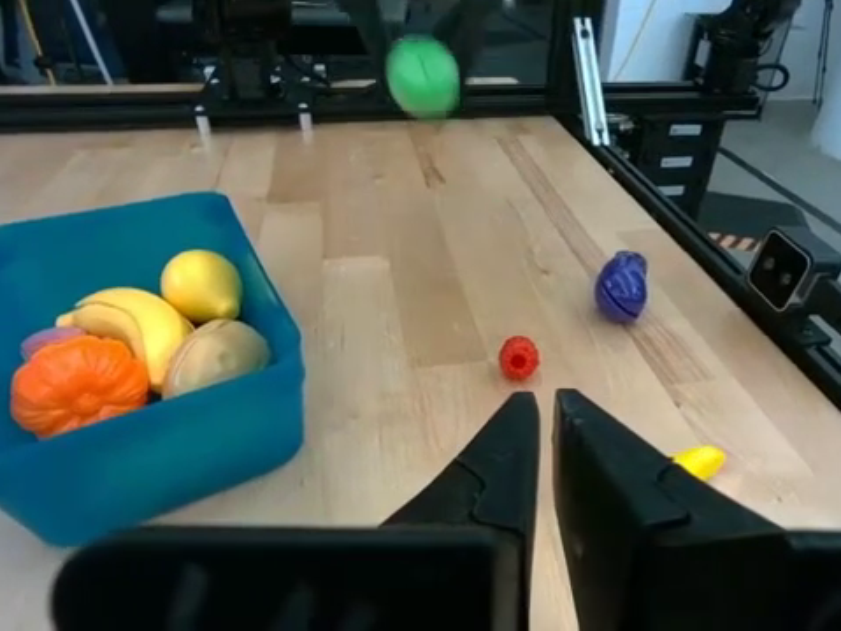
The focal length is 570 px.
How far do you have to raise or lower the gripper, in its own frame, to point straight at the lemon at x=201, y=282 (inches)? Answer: down 1.3
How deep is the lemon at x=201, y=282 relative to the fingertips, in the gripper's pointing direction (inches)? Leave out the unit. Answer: 8.2
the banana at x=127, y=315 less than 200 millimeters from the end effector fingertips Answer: No
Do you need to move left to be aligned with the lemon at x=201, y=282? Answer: Yes
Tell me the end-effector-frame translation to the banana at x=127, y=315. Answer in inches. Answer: left 8.0, then down 1.7, then forward 7.1
